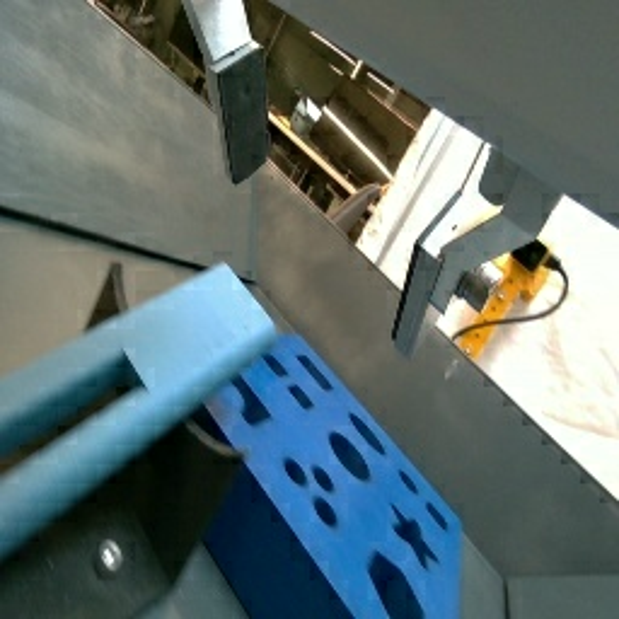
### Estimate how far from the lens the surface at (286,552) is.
Depth: 0.205 m.

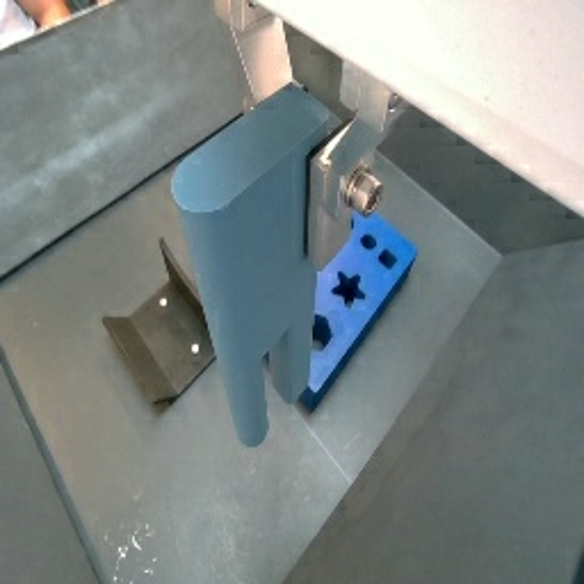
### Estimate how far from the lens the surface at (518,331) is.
Depth: 0.434 m.

